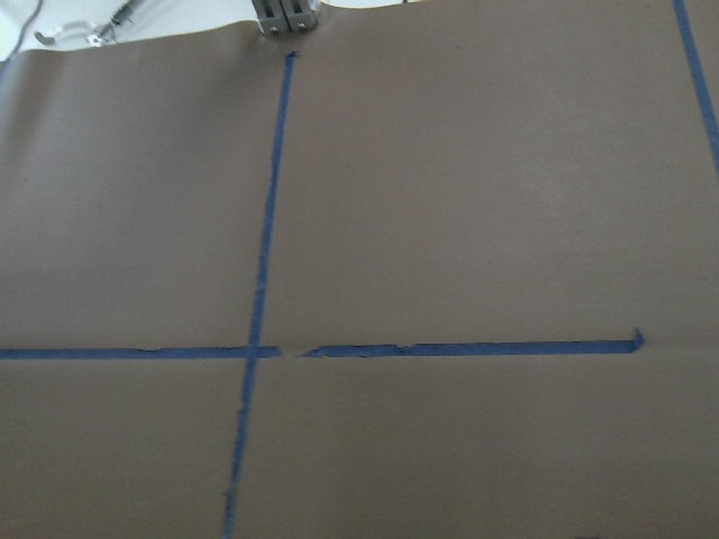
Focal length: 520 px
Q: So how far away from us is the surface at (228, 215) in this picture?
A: approximately 51 centimeters
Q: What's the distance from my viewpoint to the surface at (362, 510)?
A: approximately 38 centimeters
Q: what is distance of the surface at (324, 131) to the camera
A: approximately 53 centimeters
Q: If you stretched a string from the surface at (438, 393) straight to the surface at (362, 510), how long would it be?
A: approximately 10 centimeters
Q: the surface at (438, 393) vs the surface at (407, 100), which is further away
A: the surface at (407, 100)
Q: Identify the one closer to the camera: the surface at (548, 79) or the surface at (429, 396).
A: the surface at (429, 396)
